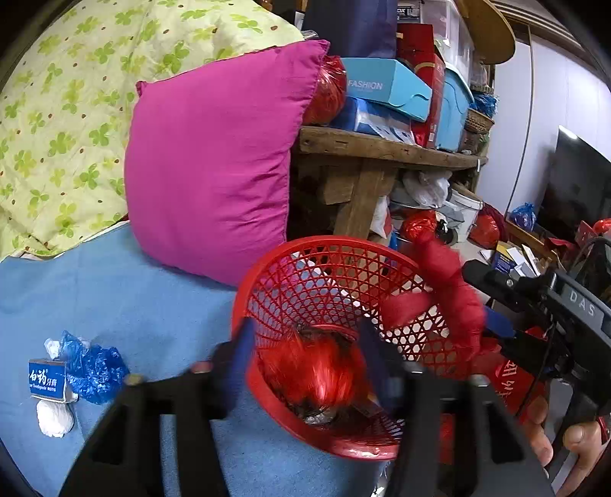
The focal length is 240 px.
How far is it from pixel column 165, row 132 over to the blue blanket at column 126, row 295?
28.1 cm
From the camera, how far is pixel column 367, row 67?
35.2 cm
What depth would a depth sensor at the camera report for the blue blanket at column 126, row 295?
32.4 cm
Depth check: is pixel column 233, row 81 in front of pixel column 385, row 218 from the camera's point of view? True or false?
true
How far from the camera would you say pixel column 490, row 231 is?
127.8 cm
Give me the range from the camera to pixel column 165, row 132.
24.7 cm
